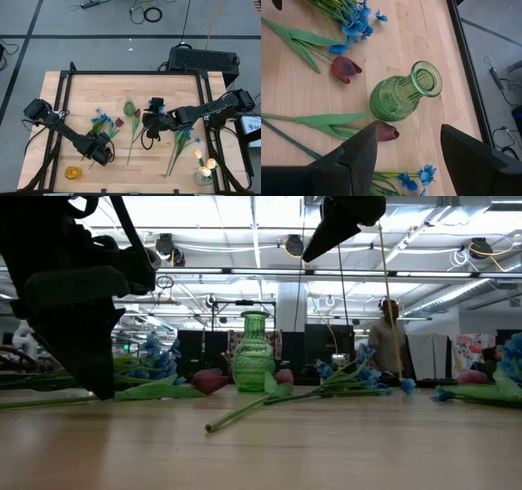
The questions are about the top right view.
if the hand moves 26cm straight ahead, does it still fall short of the upright green vase at [403, 95]
(Y/N) N
Is the closest approach of the TCP's axis to the upright green vase at [403, 95] within 1cm? (Y/N) N
